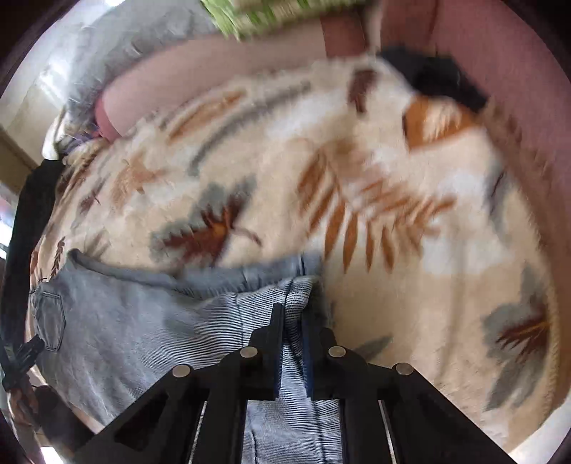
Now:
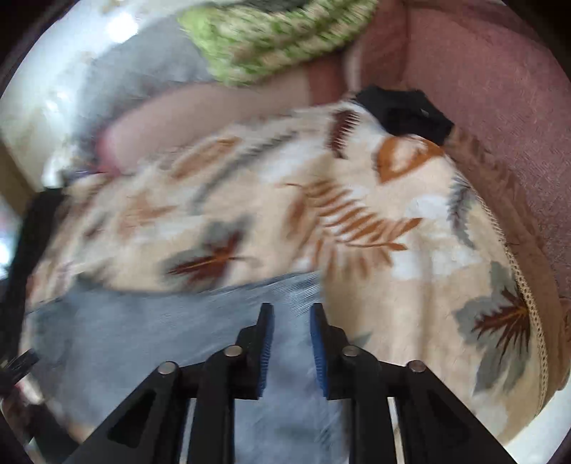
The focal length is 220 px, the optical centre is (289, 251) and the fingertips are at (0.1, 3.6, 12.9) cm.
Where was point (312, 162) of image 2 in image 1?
[329, 119]
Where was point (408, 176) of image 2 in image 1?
[441, 146]
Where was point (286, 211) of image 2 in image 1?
[299, 176]
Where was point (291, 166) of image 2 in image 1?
[305, 123]
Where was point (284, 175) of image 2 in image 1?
[297, 133]
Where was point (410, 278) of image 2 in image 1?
[440, 272]
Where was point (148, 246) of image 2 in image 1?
[143, 216]
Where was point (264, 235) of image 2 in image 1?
[272, 203]
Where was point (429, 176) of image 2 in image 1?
[465, 149]
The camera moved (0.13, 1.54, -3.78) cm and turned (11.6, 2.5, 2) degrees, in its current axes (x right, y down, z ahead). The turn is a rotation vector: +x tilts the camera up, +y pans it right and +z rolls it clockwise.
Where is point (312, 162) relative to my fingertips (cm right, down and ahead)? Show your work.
Match in image 1: (329, 119)
Lens distortion: too large to triangulate
Estimated depth ≈ 27.7 cm
Right of the camera ≈ 3.1 cm
Down from the camera ≈ -11.9 cm
Offset = (right, down, depth) − fingertips = (3.1, -11.9, 27.7) − (0.1, 3.6, 12.9) = (3.0, -15.5, 14.8) cm
If I closed now, would that point be between the fingertips? no
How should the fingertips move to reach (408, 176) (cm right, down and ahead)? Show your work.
Match in image 1: (441, 146)
Lens distortion: too large to triangulate
Estimated depth ≈ 24.9 cm
Right of the camera ≈ 15.9 cm
Down from the camera ≈ -10.0 cm
Offset = (right, down, depth) − fingertips = (15.9, -10.0, 24.9) − (0.1, 3.6, 12.9) = (15.8, -13.6, 12.0) cm
If I closed now, would that point be between the fingertips? no
